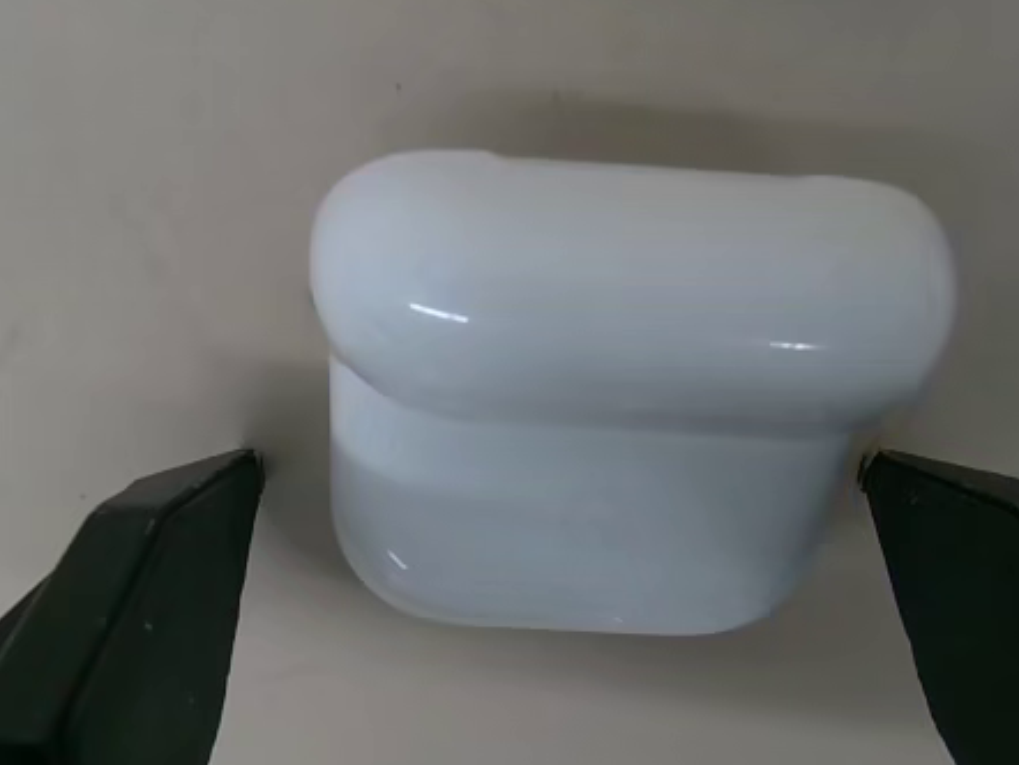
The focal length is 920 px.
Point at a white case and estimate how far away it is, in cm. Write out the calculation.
Pixel: (625, 422)
Edges: (330, 378), (880, 417)
Span in the image = sqrt((880 - 330)^2 + (417 - 378)^2) = 551 px
Real span: about 4.7 cm
Depth = focal length * real span / span in the image = 920 * 4.7 / 551 = 7.8 cm
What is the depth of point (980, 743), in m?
0.078
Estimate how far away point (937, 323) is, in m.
0.068
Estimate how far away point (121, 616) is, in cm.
6.6
